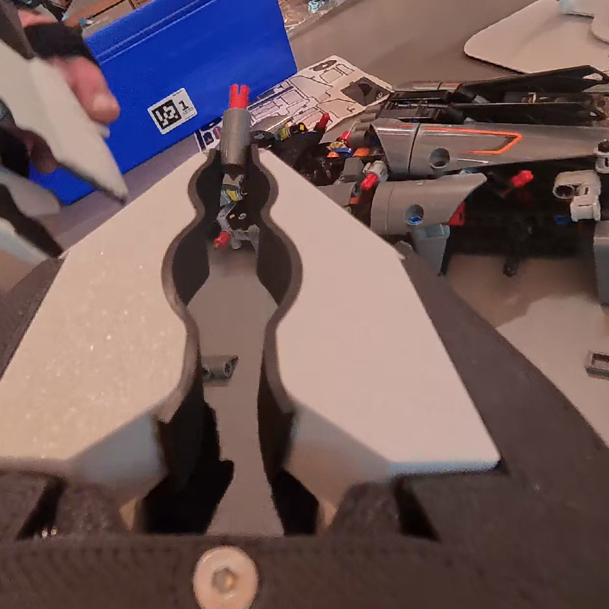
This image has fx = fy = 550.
**From this vantage point, how far off is the spot at x=351, y=235?**
about 4.0 in

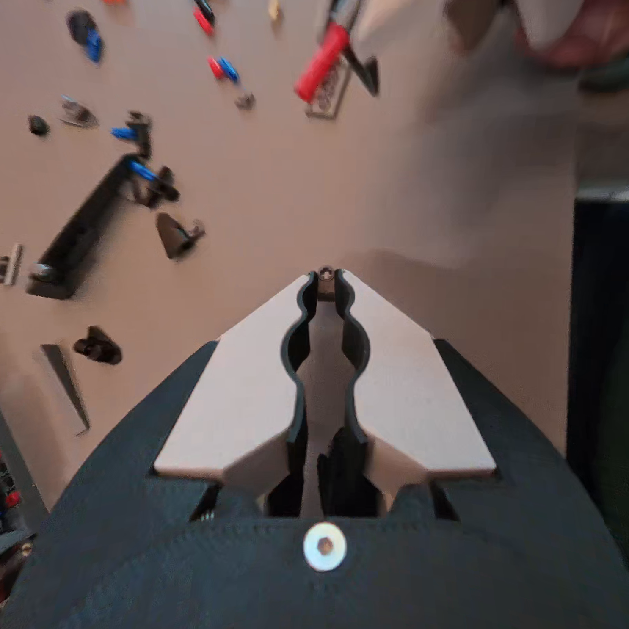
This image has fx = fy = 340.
**From this vantage point, how far off is the spot at x=343, y=166?**
about 6.8 in

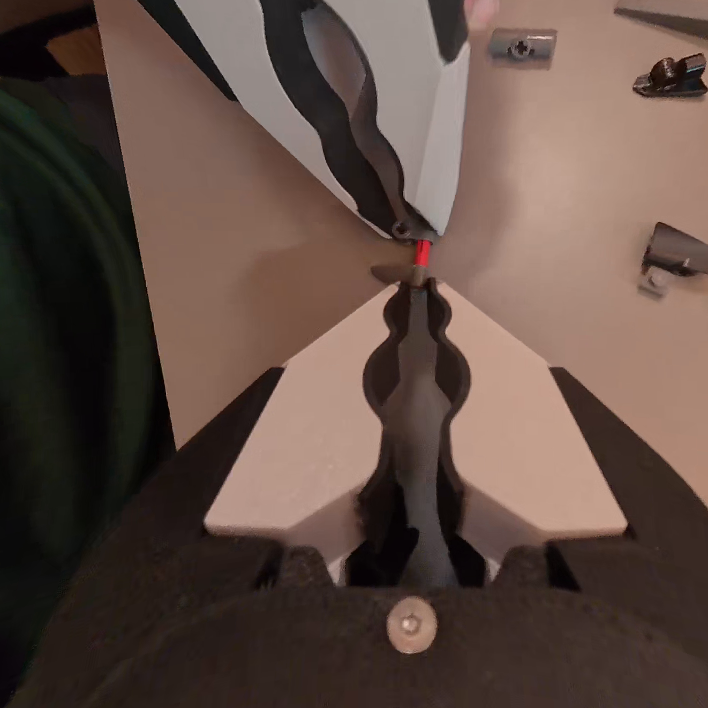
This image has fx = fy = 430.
**From this vantage point, how far off is the spot at x=412, y=423?**
about 5.9 in

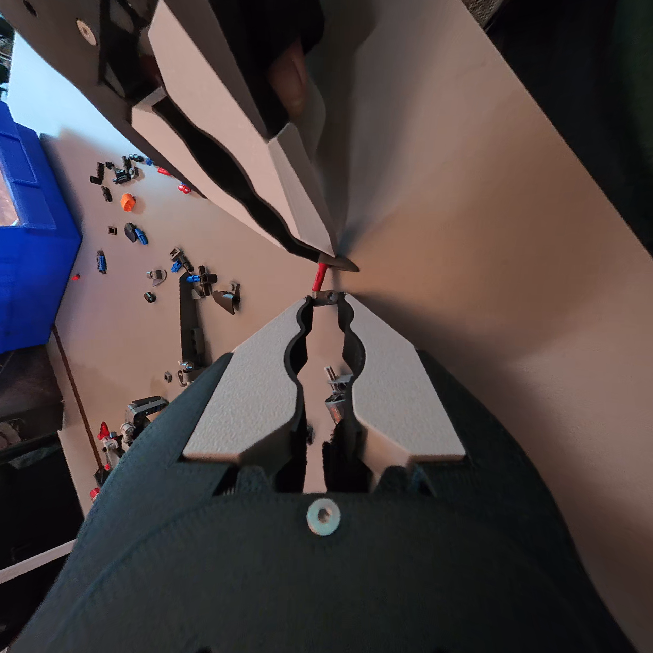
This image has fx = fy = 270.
**From this vantage point, how far off is the spot at x=561, y=204?**
about 4.0 in

